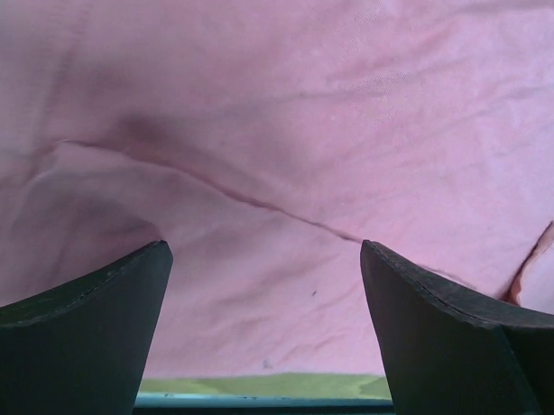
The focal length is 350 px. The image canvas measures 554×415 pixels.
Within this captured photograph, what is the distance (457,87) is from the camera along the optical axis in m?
0.188

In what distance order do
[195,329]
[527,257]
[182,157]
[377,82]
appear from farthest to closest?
[527,257], [195,329], [377,82], [182,157]

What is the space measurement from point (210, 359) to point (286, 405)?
0.098m

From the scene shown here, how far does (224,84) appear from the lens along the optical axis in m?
0.138

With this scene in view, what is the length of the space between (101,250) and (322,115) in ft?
0.374

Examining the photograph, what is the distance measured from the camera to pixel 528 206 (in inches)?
10.89

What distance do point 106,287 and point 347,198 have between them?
0.432ft

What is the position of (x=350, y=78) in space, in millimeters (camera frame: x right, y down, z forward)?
(33, -58, 160)

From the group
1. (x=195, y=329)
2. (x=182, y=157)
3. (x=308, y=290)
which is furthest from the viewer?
(x=308, y=290)

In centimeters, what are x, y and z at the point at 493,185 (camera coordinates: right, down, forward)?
(15.1, -1.5, 24.3)

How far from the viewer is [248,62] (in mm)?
138

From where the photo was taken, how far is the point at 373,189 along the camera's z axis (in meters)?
0.198

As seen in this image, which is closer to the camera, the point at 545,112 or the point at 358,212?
the point at 358,212

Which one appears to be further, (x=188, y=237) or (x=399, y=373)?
(x=188, y=237)

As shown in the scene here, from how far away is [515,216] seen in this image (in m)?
0.275

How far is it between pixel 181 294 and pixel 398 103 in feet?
0.478

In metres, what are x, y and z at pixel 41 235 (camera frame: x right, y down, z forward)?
(-0.092, 0.011, 0.137)

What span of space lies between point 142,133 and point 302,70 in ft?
0.231

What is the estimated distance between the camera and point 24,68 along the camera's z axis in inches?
4.38

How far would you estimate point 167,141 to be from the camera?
0.140 metres

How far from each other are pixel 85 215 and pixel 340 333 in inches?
7.37

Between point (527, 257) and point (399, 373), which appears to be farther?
point (527, 257)

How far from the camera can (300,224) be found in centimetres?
18.8
